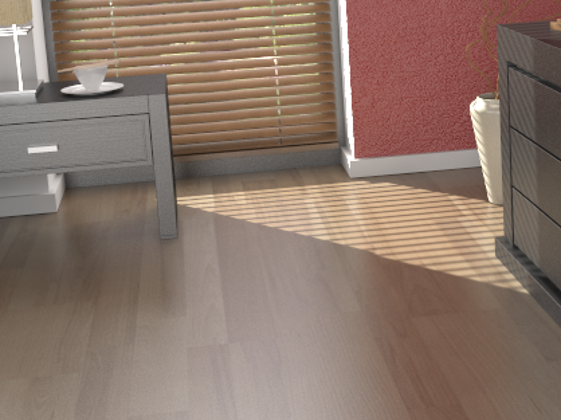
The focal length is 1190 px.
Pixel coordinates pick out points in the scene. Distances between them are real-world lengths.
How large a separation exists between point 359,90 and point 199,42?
23.3 inches

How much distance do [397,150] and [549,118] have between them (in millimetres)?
1469

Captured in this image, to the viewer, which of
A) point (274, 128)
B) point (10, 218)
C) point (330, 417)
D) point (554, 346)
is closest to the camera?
point (330, 417)

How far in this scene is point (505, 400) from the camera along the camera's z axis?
2255mm

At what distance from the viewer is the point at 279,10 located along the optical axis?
4.04 m

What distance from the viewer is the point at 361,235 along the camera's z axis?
3.36 metres

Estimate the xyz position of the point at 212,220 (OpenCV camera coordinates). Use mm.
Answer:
(-203, 30, 3619)

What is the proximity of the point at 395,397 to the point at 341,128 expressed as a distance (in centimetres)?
200

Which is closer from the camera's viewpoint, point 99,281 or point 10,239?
point 99,281

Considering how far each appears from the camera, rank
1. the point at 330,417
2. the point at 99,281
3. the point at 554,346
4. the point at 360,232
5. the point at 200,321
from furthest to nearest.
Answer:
the point at 360,232 > the point at 99,281 > the point at 200,321 > the point at 554,346 > the point at 330,417

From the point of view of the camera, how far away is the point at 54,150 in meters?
3.36

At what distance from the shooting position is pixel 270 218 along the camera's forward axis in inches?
142

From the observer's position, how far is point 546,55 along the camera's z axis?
2.53 meters

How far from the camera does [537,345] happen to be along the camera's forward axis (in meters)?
2.50

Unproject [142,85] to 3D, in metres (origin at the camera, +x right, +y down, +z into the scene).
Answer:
(-0.41, -0.37, 3.53)

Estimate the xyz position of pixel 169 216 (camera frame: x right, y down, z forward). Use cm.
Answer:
(-32, 2, 345)

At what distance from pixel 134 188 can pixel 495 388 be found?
2.04 metres

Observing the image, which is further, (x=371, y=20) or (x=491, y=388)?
(x=371, y=20)

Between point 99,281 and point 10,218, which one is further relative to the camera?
point 10,218

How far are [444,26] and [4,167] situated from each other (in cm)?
151

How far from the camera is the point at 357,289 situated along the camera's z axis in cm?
292

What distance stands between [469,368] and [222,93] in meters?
1.93

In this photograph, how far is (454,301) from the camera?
2.79 m
